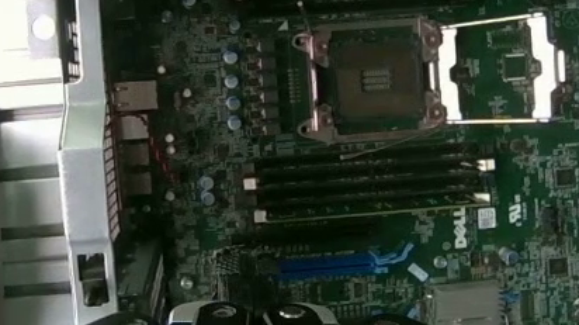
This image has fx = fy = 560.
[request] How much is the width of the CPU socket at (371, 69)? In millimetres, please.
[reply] 83
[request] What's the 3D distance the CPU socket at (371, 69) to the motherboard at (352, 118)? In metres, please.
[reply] 0.033
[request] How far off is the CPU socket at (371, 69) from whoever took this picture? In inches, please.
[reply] 13.8
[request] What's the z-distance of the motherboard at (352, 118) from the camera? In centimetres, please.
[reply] 35.0
